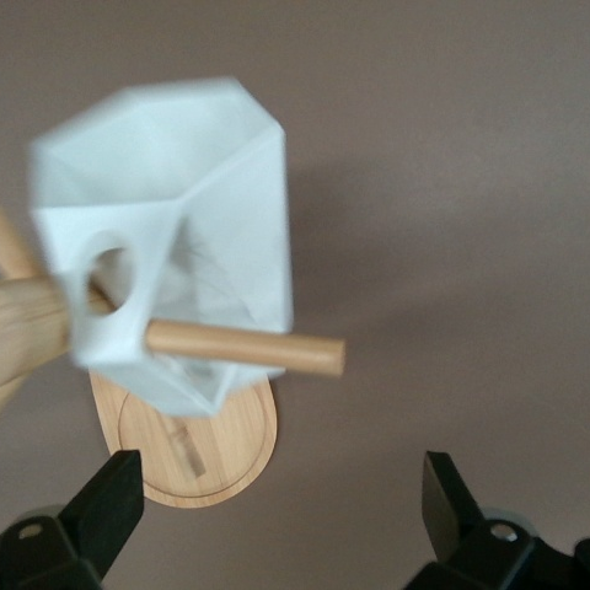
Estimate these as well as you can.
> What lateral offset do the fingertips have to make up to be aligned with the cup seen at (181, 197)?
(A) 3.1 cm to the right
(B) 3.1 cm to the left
B
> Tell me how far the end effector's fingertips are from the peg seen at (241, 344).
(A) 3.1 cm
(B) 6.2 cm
B
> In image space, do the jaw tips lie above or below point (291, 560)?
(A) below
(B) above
B
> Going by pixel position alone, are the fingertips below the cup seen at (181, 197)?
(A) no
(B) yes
B
